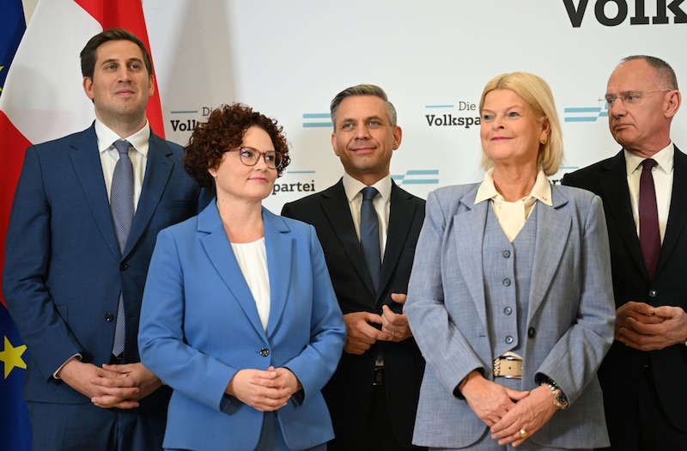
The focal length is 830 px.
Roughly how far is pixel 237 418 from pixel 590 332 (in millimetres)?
1175

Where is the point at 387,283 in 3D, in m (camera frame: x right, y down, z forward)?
(0.18, 0.23, 3.34)

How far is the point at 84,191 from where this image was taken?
126 inches

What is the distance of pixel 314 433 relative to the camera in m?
2.75

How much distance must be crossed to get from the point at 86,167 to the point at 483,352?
170 centimetres

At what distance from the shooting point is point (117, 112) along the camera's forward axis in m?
3.36

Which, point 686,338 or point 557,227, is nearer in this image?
point 557,227

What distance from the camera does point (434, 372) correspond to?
8.84 feet

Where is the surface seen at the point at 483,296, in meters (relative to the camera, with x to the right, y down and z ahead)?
(0.45, 0.23, 2.66)

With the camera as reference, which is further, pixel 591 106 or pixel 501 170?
pixel 591 106

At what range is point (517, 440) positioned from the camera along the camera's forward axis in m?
2.55

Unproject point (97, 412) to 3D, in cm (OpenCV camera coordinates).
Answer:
(-92, 70, 308)

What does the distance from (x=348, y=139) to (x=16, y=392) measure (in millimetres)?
1986

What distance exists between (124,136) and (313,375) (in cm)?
137

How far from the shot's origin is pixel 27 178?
323 centimetres

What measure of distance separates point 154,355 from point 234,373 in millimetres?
268

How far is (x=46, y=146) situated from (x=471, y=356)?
1903 mm

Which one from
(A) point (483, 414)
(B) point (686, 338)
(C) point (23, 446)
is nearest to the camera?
(A) point (483, 414)

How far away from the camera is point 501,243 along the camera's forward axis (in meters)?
2.71

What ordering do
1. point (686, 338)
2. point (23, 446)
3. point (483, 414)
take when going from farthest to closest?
point (23, 446)
point (686, 338)
point (483, 414)

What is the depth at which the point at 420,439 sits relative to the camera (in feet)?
8.84

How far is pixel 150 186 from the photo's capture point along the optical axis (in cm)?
327
